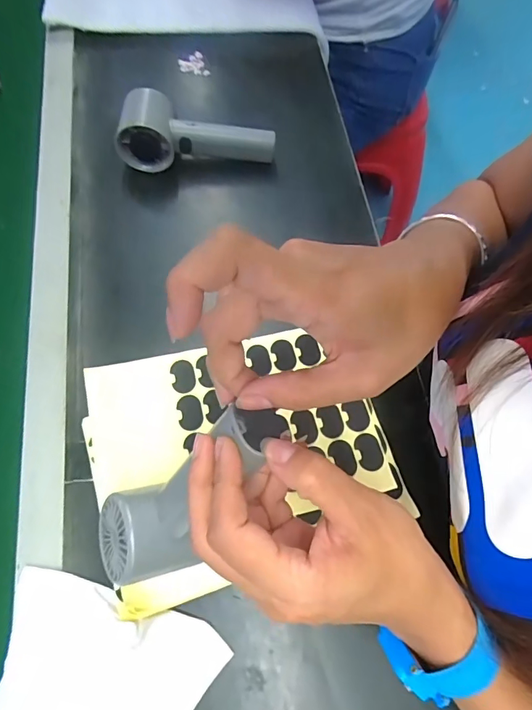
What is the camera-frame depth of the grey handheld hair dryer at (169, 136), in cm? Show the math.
Edge pixels: (122, 107), (272, 161)
True size across the line of sight ≈ 16.5 cm
Apparent size = √((272 − 122)² + (161 − 107)²) = 159 px
Focal length ≈ 430 px
Depth = focal length × true size ÷ apparent size = 430 × 16.5 ÷ 159 = 44.6 cm
